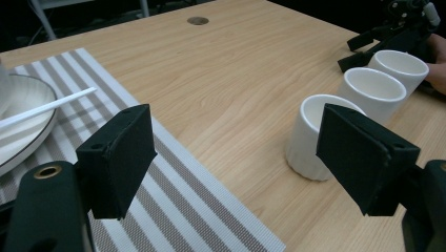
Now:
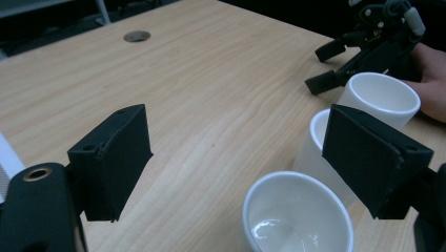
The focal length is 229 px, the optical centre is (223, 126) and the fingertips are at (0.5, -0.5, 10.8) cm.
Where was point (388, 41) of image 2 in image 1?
[409, 29]
